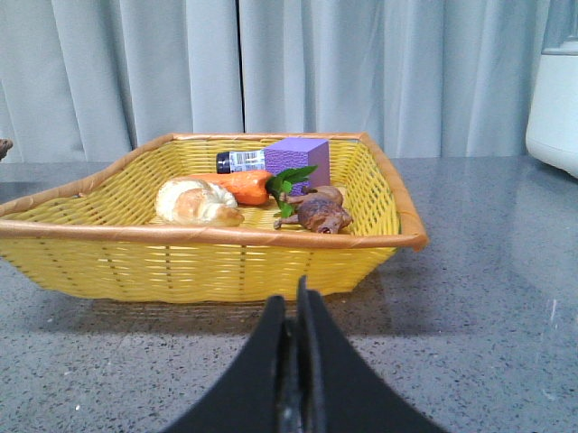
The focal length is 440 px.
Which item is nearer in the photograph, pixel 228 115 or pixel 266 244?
pixel 266 244

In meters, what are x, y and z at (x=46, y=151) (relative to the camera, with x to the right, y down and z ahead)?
(-0.421, -0.097, 0.788)

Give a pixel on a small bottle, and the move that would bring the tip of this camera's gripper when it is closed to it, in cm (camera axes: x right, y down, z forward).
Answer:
[239,161], offset (-6.2, -8.9, 44.9)

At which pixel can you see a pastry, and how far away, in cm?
(194, 202), 41.3 cm

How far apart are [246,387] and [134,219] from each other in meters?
0.410

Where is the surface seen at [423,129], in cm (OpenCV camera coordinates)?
(22.7, -12.7, 74.0)

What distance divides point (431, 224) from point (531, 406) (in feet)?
0.844

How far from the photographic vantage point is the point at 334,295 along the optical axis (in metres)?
0.337

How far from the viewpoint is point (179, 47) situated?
0.736m

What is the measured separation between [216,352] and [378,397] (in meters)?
0.225

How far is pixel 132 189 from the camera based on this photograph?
488mm

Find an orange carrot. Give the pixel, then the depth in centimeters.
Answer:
[241, 184], 50.2 centimeters

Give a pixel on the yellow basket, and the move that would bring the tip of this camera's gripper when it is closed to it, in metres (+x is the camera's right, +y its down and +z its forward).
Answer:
(209,262), offset (-0.050, 0.002, 0.152)

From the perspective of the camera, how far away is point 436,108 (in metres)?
0.727

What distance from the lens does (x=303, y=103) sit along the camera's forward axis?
73.2cm

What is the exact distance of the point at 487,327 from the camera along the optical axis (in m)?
0.296

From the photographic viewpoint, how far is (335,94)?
0.721 meters

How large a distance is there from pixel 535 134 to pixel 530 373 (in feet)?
1.623

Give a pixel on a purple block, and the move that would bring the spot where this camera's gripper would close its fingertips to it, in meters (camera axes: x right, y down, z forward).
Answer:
[298, 162], offset (0.011, -0.082, 0.393)

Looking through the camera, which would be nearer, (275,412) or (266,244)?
(275,412)

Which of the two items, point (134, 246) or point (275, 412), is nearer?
point (275, 412)

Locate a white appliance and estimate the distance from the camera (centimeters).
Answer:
(554, 98), 60.3 centimeters

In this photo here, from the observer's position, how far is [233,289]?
285mm
